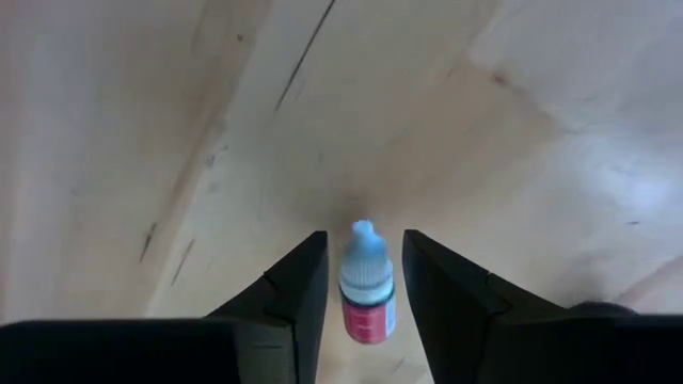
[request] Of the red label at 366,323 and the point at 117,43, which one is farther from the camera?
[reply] the red label at 366,323
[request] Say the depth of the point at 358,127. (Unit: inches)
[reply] ~3.8 inches
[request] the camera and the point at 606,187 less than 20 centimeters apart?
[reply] yes
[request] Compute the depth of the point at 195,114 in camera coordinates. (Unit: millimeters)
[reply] ~90 millimeters
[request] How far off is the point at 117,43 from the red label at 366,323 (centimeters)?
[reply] ~10.7 centimeters
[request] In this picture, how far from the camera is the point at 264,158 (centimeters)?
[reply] ~9.9 centimeters
